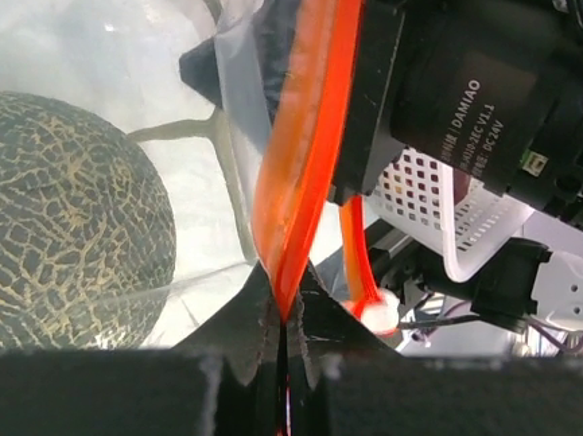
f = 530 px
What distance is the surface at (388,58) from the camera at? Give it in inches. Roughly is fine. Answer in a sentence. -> The surface at (388,58) sits about 6 inches away.
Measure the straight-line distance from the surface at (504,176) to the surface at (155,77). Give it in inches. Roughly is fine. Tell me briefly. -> About 8 inches, straight-line.
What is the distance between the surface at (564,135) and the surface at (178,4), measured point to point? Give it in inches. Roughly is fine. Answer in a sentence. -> The distance is about 9 inches.
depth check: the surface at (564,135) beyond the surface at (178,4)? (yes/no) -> no
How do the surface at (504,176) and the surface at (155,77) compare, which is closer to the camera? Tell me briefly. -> the surface at (504,176)
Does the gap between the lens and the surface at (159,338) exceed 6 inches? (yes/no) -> yes
